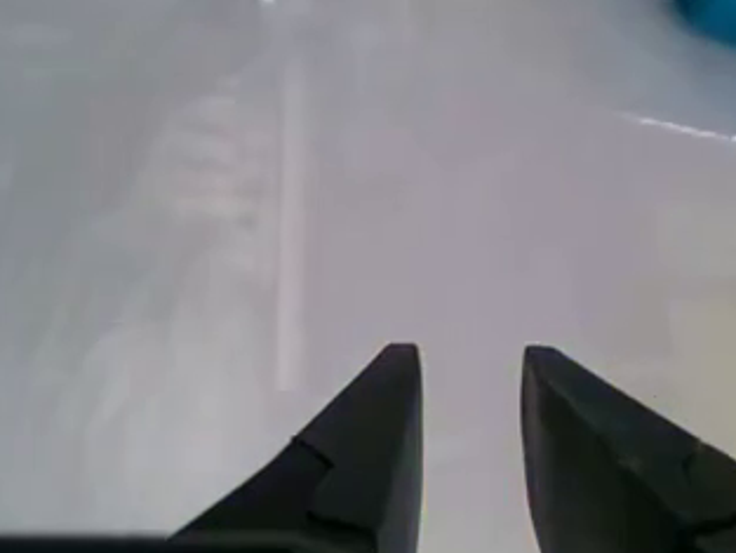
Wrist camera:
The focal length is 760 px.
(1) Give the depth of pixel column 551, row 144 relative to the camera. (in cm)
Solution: approx. 34.8 cm
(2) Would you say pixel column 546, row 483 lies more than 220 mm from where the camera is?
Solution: no
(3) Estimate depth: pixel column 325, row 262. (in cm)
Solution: approx. 27.2 cm
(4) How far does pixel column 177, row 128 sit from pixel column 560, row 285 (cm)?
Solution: approx. 16.1 cm
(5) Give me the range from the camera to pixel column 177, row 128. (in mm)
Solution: approx. 273 mm
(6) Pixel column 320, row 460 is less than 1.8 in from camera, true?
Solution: no
